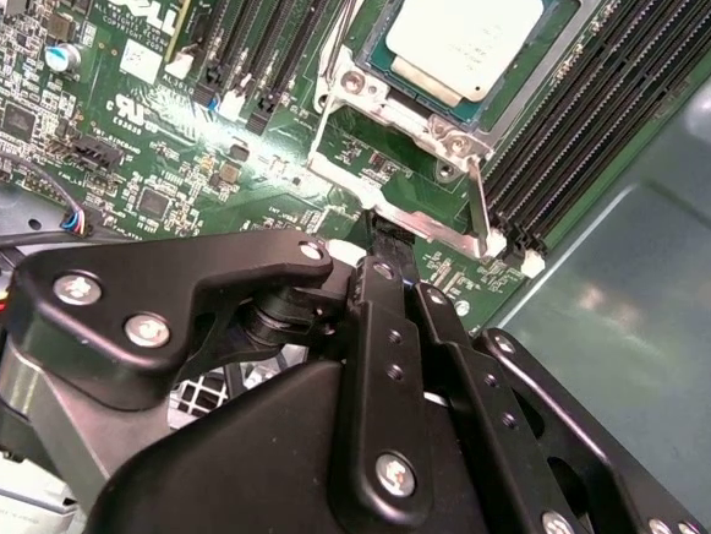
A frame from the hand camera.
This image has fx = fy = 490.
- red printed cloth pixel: red printed cloth not found
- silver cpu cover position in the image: (364,86)
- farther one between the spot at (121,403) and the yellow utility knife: not in frame
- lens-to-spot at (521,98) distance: 18 cm
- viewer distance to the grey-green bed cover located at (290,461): not in this picture
